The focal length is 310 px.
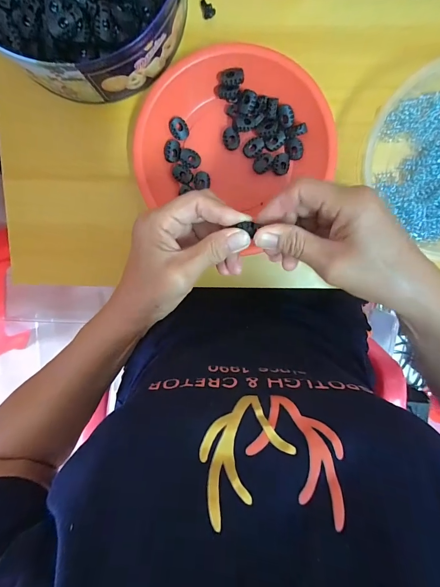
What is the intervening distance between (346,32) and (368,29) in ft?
0.071

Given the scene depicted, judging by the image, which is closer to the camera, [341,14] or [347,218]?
[347,218]

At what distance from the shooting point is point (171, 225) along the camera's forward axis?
0.229m

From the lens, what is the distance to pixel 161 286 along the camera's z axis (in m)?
0.233

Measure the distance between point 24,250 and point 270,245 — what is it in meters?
0.300

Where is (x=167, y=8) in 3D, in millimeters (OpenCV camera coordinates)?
(-43, -233, 231)

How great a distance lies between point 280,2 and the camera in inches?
11.57

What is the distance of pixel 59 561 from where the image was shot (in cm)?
15.5

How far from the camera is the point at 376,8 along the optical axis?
0.285 metres

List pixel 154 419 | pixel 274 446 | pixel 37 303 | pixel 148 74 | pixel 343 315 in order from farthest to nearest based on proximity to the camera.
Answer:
pixel 37 303 > pixel 343 315 > pixel 148 74 > pixel 154 419 > pixel 274 446

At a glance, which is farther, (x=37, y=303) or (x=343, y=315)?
(x=37, y=303)

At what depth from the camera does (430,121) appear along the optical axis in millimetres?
308

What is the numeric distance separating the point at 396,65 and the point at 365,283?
0.263 metres

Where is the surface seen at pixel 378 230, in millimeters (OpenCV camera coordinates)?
(102, -42, 201)

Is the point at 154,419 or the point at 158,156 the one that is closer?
the point at 154,419

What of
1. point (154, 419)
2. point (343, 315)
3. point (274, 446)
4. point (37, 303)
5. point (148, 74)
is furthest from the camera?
point (37, 303)

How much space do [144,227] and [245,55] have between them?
8.10 inches

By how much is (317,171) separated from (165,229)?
7.04 inches

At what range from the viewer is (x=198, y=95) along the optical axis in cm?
29.7

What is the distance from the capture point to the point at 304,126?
0.298 m

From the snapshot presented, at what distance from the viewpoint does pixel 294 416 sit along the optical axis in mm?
209

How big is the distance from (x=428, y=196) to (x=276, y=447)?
29.7cm

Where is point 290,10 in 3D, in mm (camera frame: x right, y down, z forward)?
(72, -295, 297)
